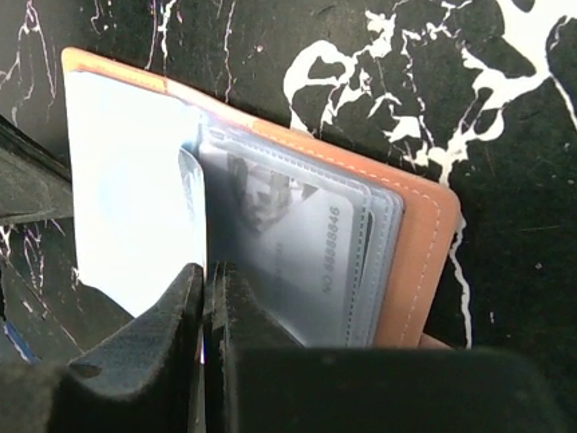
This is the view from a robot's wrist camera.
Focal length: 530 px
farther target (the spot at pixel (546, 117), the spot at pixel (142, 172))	spot at pixel (142, 172)
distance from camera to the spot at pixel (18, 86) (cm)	24.0
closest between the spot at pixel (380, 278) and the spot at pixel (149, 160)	spot at pixel (380, 278)
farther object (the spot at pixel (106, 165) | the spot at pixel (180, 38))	spot at pixel (106, 165)
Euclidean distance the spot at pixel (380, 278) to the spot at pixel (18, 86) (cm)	20.3
